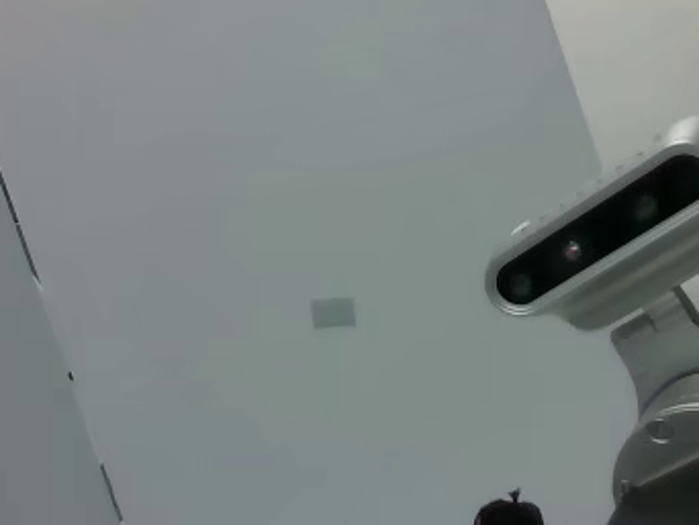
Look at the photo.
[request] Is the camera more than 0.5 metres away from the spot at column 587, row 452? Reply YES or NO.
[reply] YES
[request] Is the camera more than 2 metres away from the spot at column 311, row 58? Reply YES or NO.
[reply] NO
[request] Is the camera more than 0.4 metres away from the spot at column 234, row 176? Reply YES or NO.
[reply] YES
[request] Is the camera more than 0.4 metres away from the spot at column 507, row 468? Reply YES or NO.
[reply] YES
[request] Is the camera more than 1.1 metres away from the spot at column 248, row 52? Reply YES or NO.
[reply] NO
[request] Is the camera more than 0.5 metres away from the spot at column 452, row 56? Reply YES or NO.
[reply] YES
